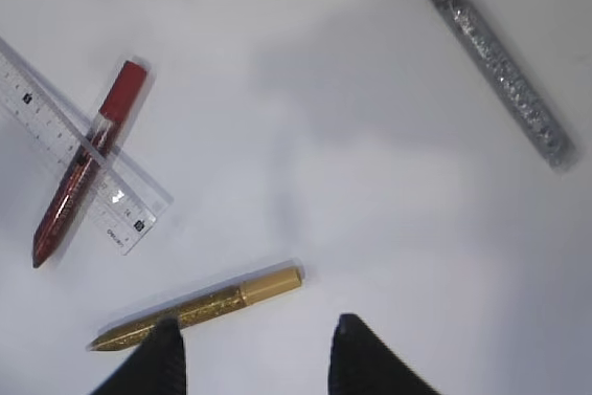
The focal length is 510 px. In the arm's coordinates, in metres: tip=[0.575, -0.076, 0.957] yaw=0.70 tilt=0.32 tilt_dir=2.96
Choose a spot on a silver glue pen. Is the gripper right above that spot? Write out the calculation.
Silver glue pen: at (511, 85)
Where the gripper would land: (310, 214)
Gap right in the picture ≈ 0.096 m
Gap up in the picture ≈ 0.067 m
Picture right, in the arm's axes = (cos(yaw), sin(yaw)) = (cos(0.70), sin(0.70)) = (0.765, 0.644)
Picture up, in the arm's axes = (-sin(yaw), cos(yaw)) = (-0.644, 0.765)
Move = gap right × picture right + gap up × picture up = 0.096 × (0.765, 0.644) + 0.067 × (-0.644, 0.765) = (0.030, 0.113) m
Goal = tip + move = (0.575, -0.076) + (0.030, 0.113) = (0.605, 0.037) m
Length of the move = √(0.030² + 0.113²) = 0.117 m
Lined up (within 0.02 m)? 0.117 ≥ 0.02, so no
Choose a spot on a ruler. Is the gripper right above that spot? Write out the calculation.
Ruler: at (126, 202)
Where the gripper would land: (310, 214)
Gap right in the picture ≈ -0.104 m
Gap up in the picture ≈ 0.005 m
Picture right, in the arm's axes = (cos(yaw), sin(yaw)) = (cos(0.70), sin(0.70)) = (0.765, 0.644)
Picture up, in the arm's axes = (-sin(yaw), cos(yaw)) = (-0.644, 0.765)
Move = gap right × picture right + gap up × picture up = -0.104 × (0.765, 0.644) + 0.005 × (-0.644, 0.765) = (-0.083, -0.063) m
Goal = tip + move = (0.575, -0.076) + (-0.083, -0.063) = (0.492, -0.139) m
Length of the move = √((-0.083)² + (-0.063)²) = 0.104 m
Lined up (within 0.02 m)? 0.104 ≥ 0.02, so no
